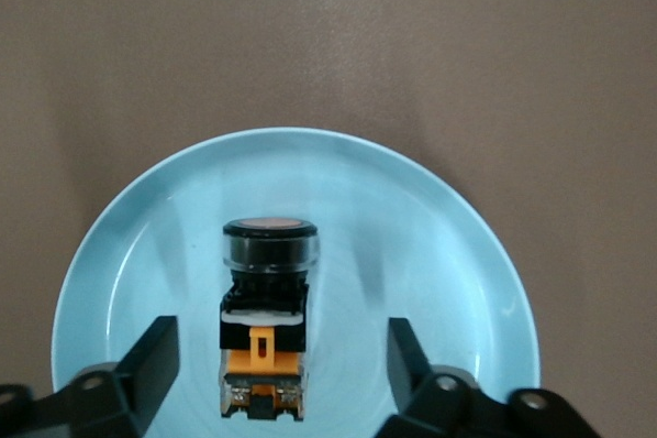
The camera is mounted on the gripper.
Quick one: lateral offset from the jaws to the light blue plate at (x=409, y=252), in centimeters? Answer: right 5.0
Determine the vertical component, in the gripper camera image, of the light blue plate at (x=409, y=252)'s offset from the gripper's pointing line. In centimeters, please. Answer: up 3.5
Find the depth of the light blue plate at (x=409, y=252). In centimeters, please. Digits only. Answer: 16.9
